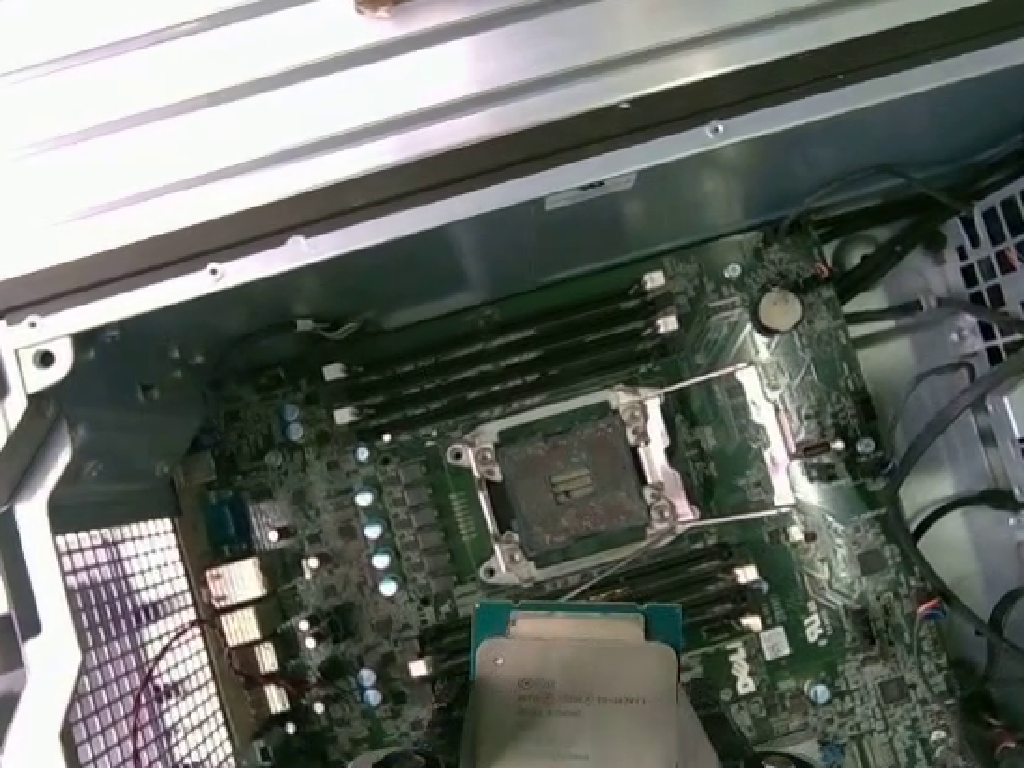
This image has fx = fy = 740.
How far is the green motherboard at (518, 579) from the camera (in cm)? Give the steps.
Actual span ≈ 29.1 cm
Opposite edges: (233, 642), (877, 501)
Span in the image = sqrt((877 - 233)^2 + (642 - 501)^2) = 659 px
Distance = focal length * actual span / span in the image = 740 * 29.1 / 659 = 32.7 cm
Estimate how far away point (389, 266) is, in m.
0.260
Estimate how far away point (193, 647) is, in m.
0.289
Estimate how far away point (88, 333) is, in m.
0.200
